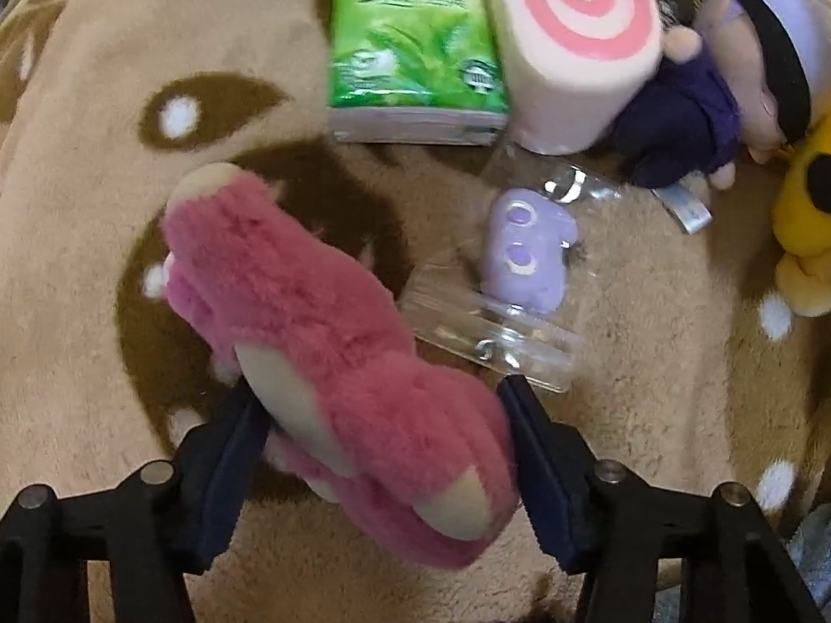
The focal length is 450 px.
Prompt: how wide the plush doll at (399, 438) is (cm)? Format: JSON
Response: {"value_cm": 3.7}

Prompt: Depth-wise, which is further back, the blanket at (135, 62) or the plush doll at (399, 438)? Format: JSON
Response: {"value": "blanket"}

